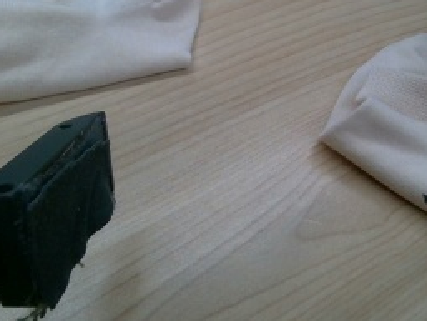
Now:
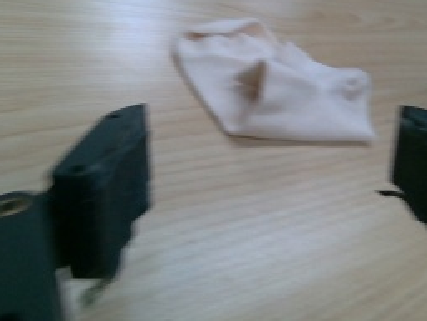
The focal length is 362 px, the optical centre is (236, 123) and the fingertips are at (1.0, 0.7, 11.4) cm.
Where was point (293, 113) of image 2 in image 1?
[53, 59]
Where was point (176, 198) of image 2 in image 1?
out of view
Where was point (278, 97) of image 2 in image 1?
[13, 45]
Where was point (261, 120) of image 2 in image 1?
out of view
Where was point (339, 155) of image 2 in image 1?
[140, 94]
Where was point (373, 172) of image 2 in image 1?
[188, 103]
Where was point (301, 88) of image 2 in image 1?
[61, 24]
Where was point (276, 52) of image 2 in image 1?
out of view
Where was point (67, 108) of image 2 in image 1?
out of view
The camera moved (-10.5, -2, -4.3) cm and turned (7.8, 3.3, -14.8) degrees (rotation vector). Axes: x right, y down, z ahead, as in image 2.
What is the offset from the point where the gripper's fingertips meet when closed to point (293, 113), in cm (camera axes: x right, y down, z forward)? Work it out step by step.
Match in image 1: (53, 59)
Lens distortion: small
Without the rotation = (53, 59) rotated by (-7.8, -3.3, 14.8) degrees = (47, 60)
Disparity in x = 47 - 293 = -246 px
Pixels from centre = 47 - 236 = -189 px
Depth = (focal length * move right - pixels from centre * move ahead) / disparity = (362 * (-10.5) - (-189) * (-4.3)) / (-246) = (-3801 - 812.7) / (-246) = -4613.7 / (-246) = 18.8 cm
Right of the camera = (x - centre x) * depth / focal length = (293 - 236) * 18.8 / 362 = 3.0 cm
Down from the camera = (y - centre y) * depth / focal length = (113 - 123) * 18.8 / 362 = -0.5 cm
Offset = (right, down, depth) - fingertips = (3.0, -0.5, 18.8) - (1.0, 0.7, 11.4) = (2.0, -1.2, 7.4) cm
Between the fingers? no
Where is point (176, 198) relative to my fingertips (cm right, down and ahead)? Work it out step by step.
Match in image 1: out of view, so can't triangulate
Depth by eye ~ 14.9 cm
Right of the camera = (x - centre x) * depth / focal length = (176 - 236) * 14.9 / 362 = -2.5 cm
Down from the camera = (y - centre y) * depth / focal length = (198 - 123) * 14.9 / 362 = 3.1 cm
Offset = (right, down, depth) - fingertips = (-2.5, 3.1, 14.9) - (1.0, 0.7, 11.4) = (-3.5, 2.4, 3.5) cm
Between the fingers? no
